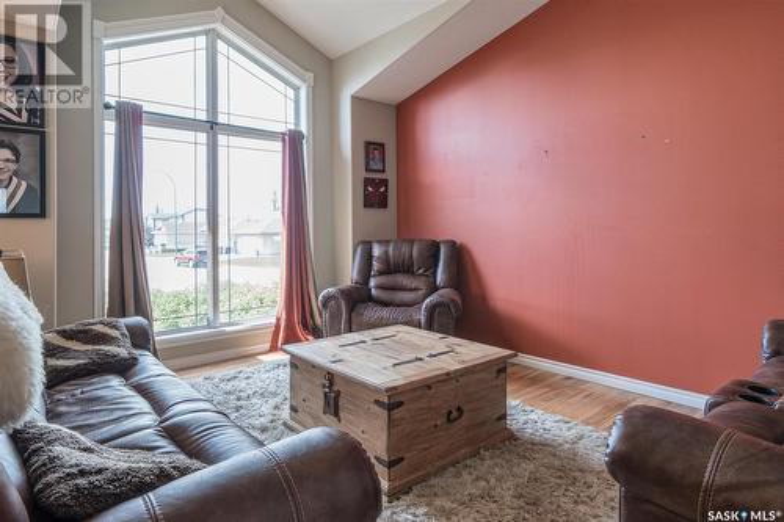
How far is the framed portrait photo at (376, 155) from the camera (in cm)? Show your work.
Opposite edges: (374, 141), (374, 173)
Actual span ≈ 32.7 cm
Span in the image = 173 - 141 = 32 px
Focal length ≈ 450 px
Distance from the camera = focal length * actual span / span in the image = 450 * 32.7 / 32 = 459.8 cm
